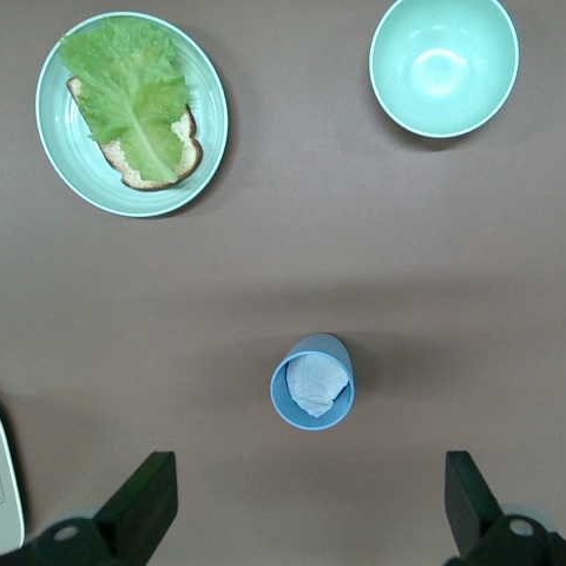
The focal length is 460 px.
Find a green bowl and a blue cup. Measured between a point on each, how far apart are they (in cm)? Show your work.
Green bowl: at (443, 58), depth ~ 45.3 cm
Blue cup: at (322, 344), depth ~ 46.0 cm
Gap across the image ~ 31.1 cm
Depth gap = 46.0 - 45.3 = 0.7 cm
Distance = sqrt(gap across the image**2 + depth gap**2) = sqrt(31.1**2 + 0.7**2) = 31.1 cm
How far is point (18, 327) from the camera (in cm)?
54.3
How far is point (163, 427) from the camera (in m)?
0.56
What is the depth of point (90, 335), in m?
0.54
